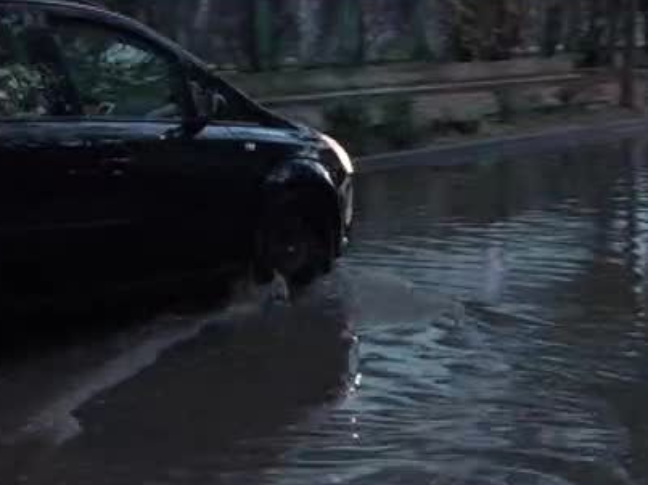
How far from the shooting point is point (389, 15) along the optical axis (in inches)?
1114

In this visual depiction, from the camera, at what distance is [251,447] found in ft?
24.0

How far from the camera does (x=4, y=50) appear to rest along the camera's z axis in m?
8.62

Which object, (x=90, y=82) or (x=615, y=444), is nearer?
(x=615, y=444)

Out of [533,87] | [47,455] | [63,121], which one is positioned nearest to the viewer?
[47,455]

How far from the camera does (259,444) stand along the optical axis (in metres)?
7.38

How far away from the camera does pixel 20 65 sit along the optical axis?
869 cm

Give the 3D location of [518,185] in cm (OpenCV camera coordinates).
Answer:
(176, -52, 1745)

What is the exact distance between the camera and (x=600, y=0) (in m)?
32.7

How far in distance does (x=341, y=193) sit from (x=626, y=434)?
11.9 ft

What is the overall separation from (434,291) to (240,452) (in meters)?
3.98

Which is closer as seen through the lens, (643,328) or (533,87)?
(643,328)

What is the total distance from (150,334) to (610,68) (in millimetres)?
23365

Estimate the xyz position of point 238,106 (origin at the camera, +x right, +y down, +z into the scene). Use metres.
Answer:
(-0.45, -0.71, 10.14)

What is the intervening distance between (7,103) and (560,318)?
10.7 ft

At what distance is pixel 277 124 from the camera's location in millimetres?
10405

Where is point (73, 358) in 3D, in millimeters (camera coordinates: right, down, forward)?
(-1170, 544, 9020)

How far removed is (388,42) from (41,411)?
68.5 feet

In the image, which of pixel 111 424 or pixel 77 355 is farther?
pixel 77 355

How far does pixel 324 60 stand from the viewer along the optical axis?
27.1 metres

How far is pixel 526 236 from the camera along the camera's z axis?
13578 mm

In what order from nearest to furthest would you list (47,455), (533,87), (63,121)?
1. (47,455)
2. (63,121)
3. (533,87)

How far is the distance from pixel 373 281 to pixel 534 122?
12.0 m
